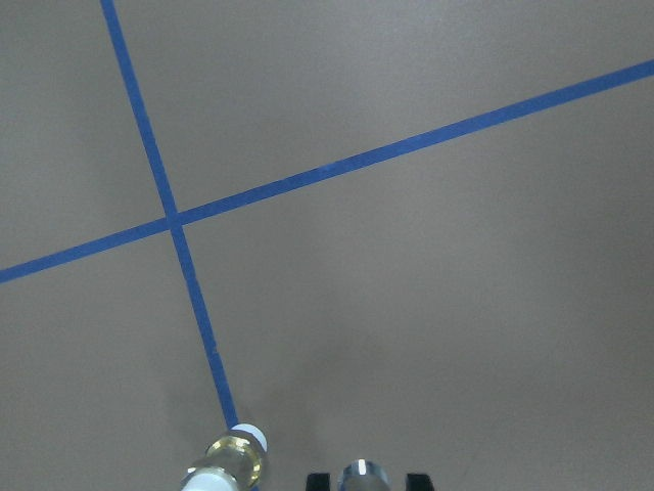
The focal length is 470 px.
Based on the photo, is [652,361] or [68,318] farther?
[68,318]

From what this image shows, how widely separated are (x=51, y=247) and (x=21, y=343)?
0.08 metres

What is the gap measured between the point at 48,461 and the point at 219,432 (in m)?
0.15

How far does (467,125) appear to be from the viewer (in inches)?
12.94

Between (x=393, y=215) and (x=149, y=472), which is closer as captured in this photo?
(x=393, y=215)

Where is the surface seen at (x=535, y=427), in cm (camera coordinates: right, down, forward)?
(14.5, 12.7, 32.6)

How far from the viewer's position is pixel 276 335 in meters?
0.35

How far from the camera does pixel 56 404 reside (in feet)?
1.23

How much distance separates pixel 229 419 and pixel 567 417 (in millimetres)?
242

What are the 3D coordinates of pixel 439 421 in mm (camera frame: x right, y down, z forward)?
(80, 127, 335)

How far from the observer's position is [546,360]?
0.33 metres

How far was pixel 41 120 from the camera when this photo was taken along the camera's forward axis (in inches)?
14.68

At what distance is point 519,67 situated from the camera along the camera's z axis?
32.4 cm

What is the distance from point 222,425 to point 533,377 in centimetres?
22.9

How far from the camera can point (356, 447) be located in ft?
1.13

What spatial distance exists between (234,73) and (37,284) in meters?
0.23

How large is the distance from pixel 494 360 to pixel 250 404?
18.0cm

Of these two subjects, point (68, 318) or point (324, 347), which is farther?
point (68, 318)

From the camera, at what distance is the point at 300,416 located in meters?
0.35

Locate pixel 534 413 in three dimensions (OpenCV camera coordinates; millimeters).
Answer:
(144, 118, 326)

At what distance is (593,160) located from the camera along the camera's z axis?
1.046ft
